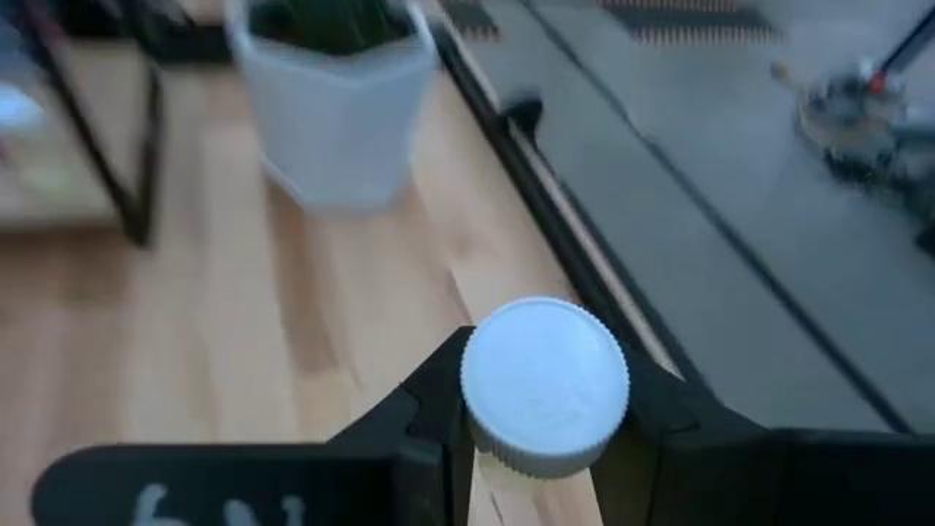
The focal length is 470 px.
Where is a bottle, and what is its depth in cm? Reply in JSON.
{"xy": [545, 383], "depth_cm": 6.9}
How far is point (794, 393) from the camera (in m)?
1.422
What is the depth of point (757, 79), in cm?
287.4
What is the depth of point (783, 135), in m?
2.488
